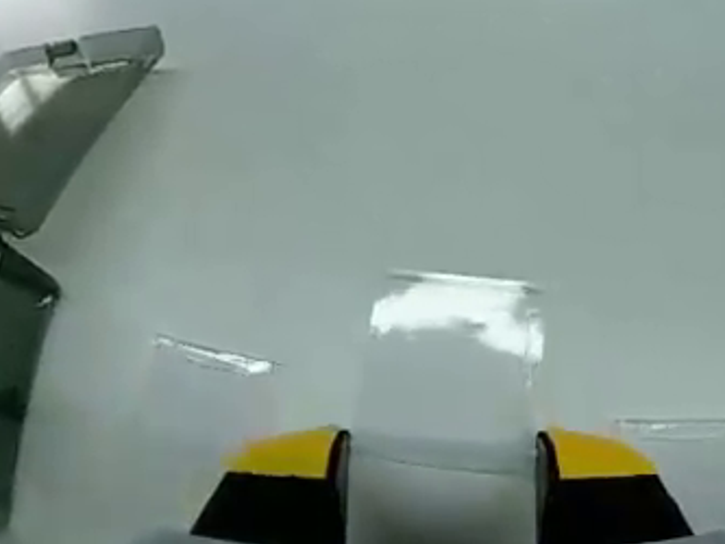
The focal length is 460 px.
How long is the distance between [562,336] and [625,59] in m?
0.140

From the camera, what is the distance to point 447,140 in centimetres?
16.5

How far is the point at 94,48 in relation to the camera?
197 mm

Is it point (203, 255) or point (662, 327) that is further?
point (203, 255)

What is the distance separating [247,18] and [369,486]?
0.228 meters

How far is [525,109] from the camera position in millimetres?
166

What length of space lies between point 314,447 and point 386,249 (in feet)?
0.239

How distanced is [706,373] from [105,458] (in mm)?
205

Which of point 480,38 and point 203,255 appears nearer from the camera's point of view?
point 203,255

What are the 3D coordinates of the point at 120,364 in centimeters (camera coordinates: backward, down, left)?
(-14.8, 3.5, 8.8)

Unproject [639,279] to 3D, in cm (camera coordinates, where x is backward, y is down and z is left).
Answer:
(-13.3, 0.4, -9.1)

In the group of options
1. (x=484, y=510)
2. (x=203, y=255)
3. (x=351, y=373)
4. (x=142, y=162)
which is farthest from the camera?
(x=142, y=162)

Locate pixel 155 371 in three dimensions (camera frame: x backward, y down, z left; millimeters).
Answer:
(-145, 35, 72)

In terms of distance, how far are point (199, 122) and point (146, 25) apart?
0.116 meters

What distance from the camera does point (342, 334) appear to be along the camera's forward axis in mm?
142

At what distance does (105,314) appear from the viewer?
15.7 cm

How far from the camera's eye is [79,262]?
169 millimetres

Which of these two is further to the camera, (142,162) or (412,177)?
(142,162)

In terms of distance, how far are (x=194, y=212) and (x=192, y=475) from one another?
0.313 feet

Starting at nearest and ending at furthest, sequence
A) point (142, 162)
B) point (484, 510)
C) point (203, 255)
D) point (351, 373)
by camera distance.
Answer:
1. point (484, 510)
2. point (351, 373)
3. point (203, 255)
4. point (142, 162)

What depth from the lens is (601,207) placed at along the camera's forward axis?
14.5 centimetres

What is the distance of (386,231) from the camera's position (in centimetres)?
15.3

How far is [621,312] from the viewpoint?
0.130m
